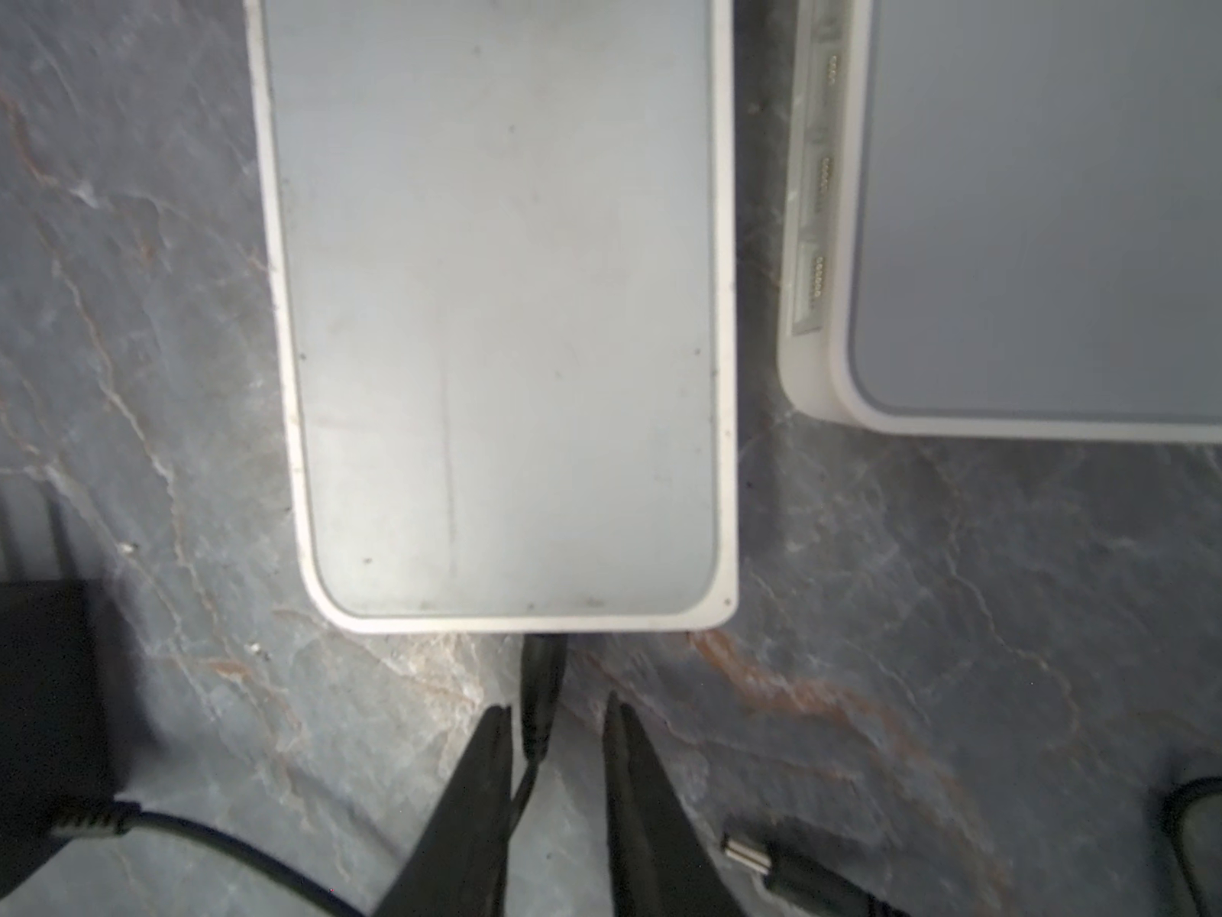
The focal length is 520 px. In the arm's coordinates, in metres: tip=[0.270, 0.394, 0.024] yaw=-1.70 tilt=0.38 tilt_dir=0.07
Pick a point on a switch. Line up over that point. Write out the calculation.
Switch: pixel (504, 318)
Going straight down, the gripper lands at: (551, 718)
Error right in the picture ≈ -0.006 m
Error up in the picture ≈ 0.069 m
Picture right, in the arm's axes = (cos(yaw), sin(yaw)) = (cos(-1.70), sin(-1.70)) = (-0.129, -0.992)
Picture up, in the arm's axes = (-sin(yaw), cos(yaw)) = (0.992, -0.129)
Move = error right * picture right + error up * picture up = -0.006 * (-0.129, -0.992) + 0.069 * (0.992, -0.129) = (0.069, -0.003) m
Goal = tip + move = (0.270, 0.394) + (0.069, -0.003) = (0.339, 0.391) m
Length of the move = sqrt(0.069^2 + (-0.003)^2) = 0.069 m
Lined up before moving (within 0.02 m)? 0.069 >= 0.02, so no
